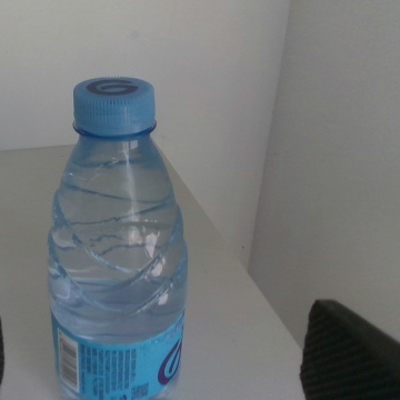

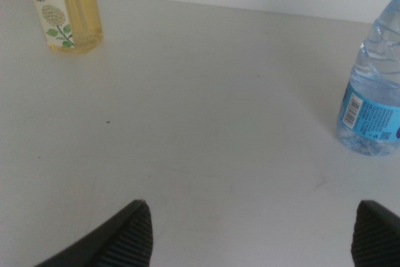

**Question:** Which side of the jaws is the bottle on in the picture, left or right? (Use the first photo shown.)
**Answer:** Left

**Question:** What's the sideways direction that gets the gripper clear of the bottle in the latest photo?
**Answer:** Left

